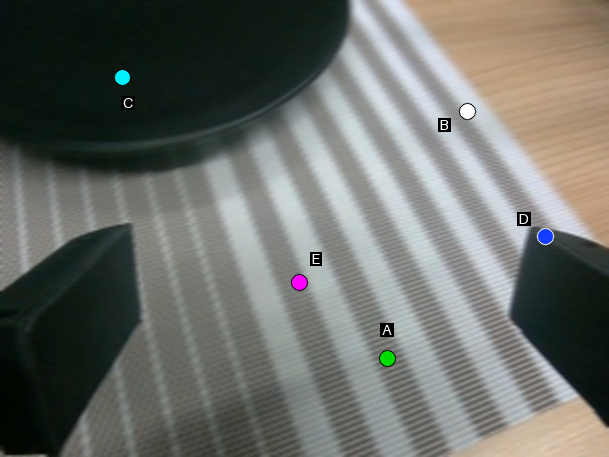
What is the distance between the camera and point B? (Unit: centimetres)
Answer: 21.7
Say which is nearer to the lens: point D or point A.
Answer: point D
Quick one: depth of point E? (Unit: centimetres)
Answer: 15.9
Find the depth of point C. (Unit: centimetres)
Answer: 19.3
